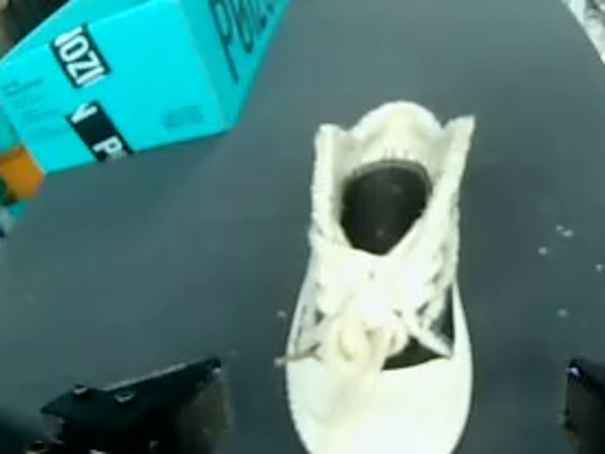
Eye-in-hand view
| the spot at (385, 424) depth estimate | 19.5 centimetres |
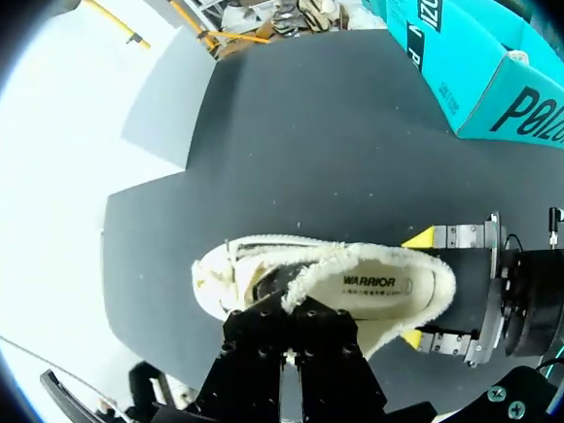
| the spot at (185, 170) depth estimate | 31.8 centimetres |
